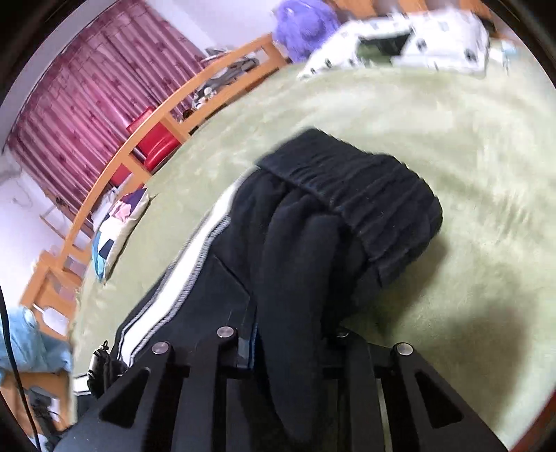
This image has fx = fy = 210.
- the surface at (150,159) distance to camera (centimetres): 149.5
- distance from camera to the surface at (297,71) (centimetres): 73.7
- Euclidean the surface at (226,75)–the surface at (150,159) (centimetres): 100.9
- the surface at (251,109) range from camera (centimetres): 65.8
